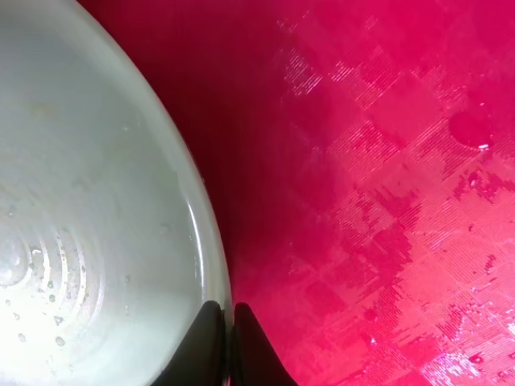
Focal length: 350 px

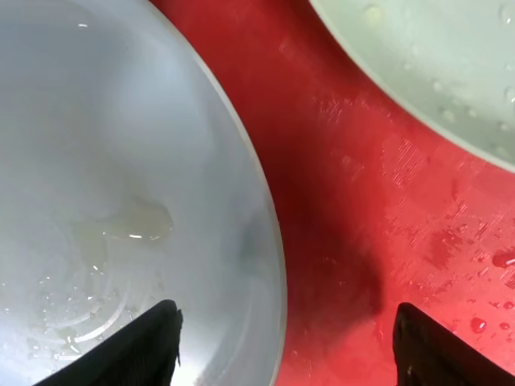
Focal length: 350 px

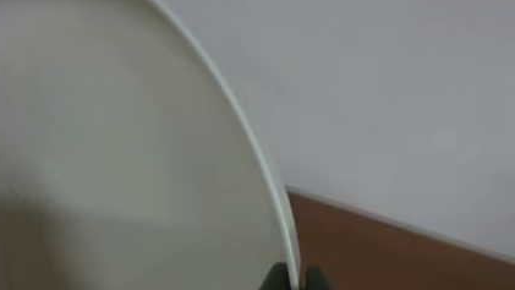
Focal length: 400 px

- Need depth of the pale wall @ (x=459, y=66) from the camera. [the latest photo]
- 0.379 m
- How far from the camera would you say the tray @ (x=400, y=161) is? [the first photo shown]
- 0.090 m
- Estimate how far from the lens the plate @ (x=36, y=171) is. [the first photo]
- 0.104 m
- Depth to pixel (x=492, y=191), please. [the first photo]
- 0.088 m
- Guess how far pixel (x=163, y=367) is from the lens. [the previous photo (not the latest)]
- 0.087 m
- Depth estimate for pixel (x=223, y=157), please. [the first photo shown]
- 0.097 m
